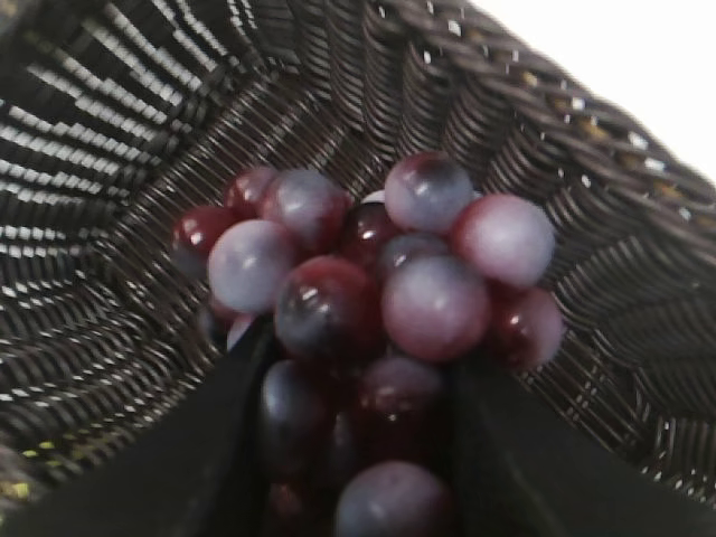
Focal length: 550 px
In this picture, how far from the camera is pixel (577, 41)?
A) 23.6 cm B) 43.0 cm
A)
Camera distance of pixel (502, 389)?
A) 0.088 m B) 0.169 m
A)
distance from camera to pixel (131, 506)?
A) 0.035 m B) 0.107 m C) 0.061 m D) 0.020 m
C)
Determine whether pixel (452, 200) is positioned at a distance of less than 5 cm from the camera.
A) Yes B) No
B)
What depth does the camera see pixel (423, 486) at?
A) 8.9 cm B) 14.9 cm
A)
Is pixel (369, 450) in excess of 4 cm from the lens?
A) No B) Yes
B)
